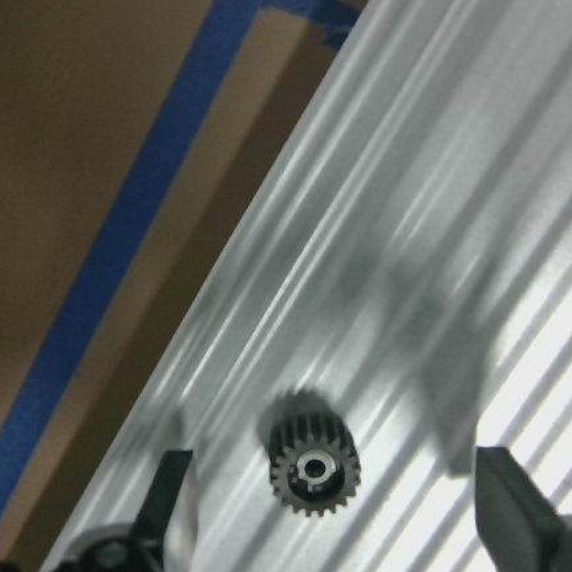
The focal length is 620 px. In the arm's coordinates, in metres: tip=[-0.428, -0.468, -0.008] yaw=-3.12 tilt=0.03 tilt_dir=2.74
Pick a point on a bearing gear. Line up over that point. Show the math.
Bearing gear: at (316, 469)
Spot straight below the gripper: (333, 477)
Gap right in the picture ≈ -0.005 m
Gap up in the picture ≈ 0.008 m
Picture right, in the arm's axes = (cos(yaw), sin(yaw)) = (cos(-3.12), sin(-3.12)) = (-1.000, -0.022)
Picture up, in the arm's axes = (-sin(yaw), cos(yaw)) = (0.022, -1.000)
Move = gap right × picture right + gap up × picture up = -0.005 × (-1.000, -0.022) + 0.008 × (0.022, -1.000) = (0.005, -0.008) m
New position = tip + move = (-0.428, -0.468) + (0.005, -0.008) = (-0.423, -0.476) m
Length of the move = √(0.005² + (-0.008)²) = 0.009 m
Already lined up (within 0.02 m)? 0.009 < 0.02, so yes
